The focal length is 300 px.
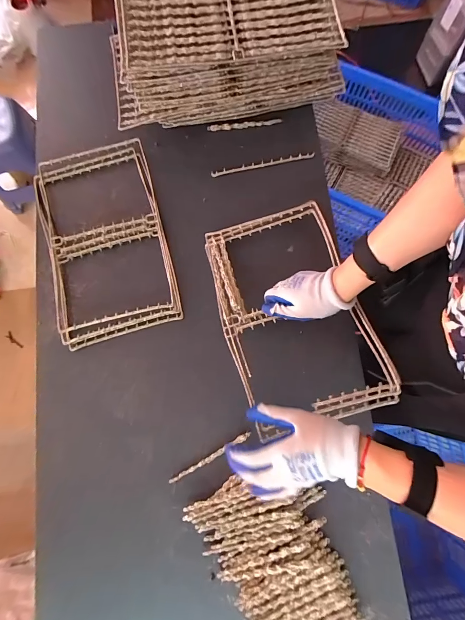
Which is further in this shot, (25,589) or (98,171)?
(25,589)

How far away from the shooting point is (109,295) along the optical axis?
58.4 cm

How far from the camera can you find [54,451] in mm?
499

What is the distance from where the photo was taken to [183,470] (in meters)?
0.512

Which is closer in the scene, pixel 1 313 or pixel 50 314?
pixel 50 314

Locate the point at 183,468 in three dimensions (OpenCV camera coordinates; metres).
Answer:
(-0.083, 0.272, 0.513)

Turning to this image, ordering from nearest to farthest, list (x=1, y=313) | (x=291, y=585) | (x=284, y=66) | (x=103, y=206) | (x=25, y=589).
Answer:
(x=291, y=585), (x=284, y=66), (x=103, y=206), (x=25, y=589), (x=1, y=313)

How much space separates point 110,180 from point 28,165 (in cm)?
82.9

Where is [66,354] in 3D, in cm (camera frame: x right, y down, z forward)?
(-30.9, 8.4, 55.7)

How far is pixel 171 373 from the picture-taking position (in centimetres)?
55.7

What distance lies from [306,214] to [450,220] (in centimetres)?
26.9

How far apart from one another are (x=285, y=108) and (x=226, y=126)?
12.8cm

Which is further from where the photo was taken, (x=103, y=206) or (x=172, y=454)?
(x=103, y=206)

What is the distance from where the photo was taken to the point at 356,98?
3.628ft

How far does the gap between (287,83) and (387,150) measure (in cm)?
72.7

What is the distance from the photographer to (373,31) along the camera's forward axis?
152.7 centimetres

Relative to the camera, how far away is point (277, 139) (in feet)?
2.006

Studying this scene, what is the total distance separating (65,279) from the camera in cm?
57.6

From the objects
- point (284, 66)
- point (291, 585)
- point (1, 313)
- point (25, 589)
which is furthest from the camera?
point (1, 313)

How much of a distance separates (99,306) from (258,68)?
513 millimetres

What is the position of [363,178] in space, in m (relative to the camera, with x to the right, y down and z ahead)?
(0.488, -0.490, 1.117)

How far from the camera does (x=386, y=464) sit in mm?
322

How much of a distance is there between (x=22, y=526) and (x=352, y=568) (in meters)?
1.238
